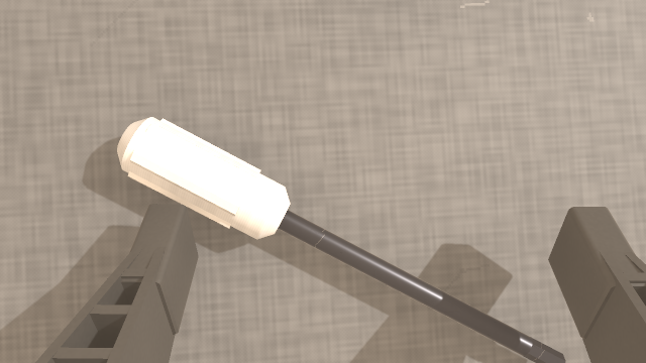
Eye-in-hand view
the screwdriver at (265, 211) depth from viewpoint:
0.12 meters
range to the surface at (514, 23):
0.14 meters
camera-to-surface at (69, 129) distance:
0.13 meters
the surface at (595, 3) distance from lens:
0.14 meters
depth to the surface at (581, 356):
0.14 meters
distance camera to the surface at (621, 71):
0.14 meters
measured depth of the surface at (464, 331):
0.14 meters
